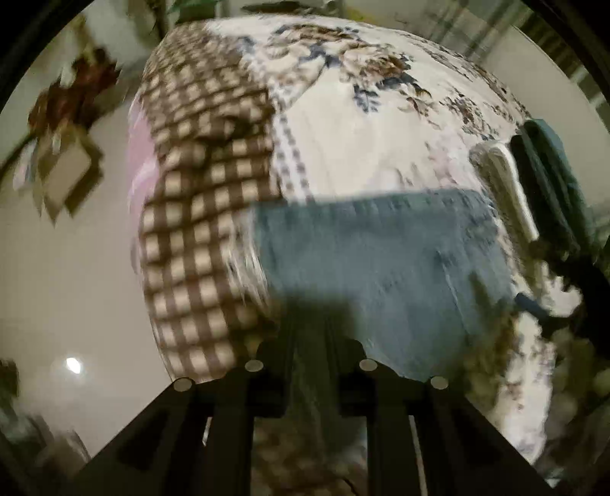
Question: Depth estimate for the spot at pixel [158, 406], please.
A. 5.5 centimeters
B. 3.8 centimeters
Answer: A

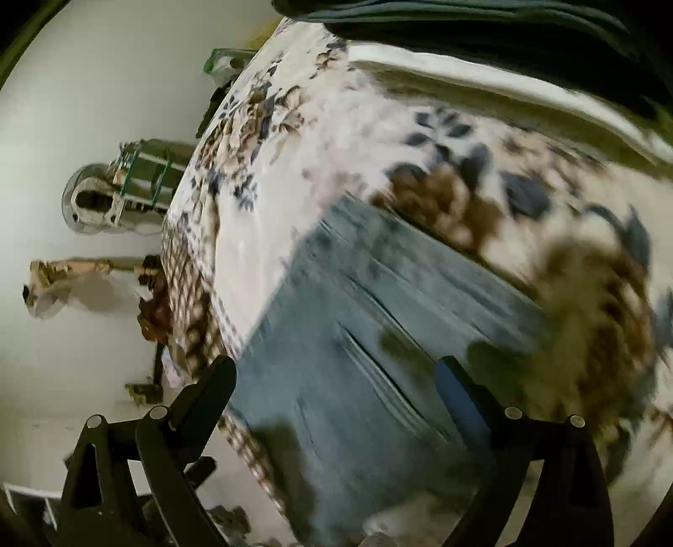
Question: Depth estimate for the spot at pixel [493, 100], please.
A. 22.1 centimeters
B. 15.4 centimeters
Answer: B

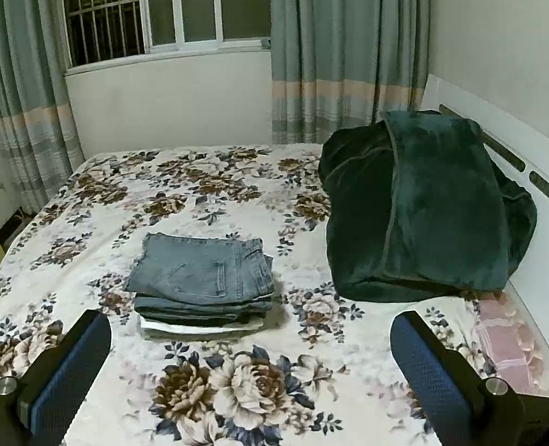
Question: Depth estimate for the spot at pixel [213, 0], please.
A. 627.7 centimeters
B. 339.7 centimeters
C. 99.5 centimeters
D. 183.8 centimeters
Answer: D

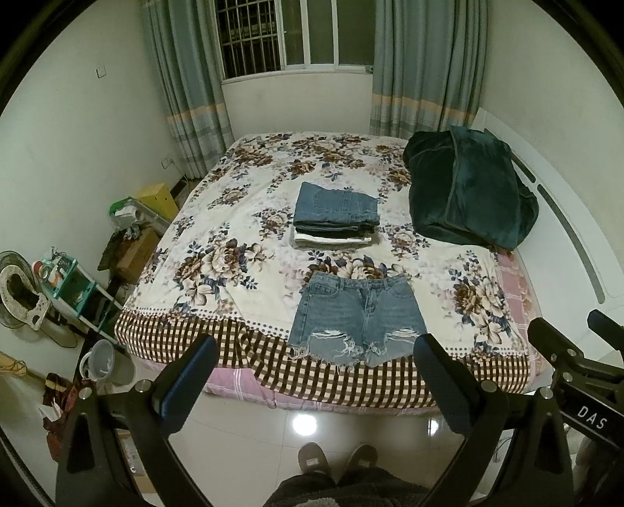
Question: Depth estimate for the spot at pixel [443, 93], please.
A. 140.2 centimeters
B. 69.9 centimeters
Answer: A

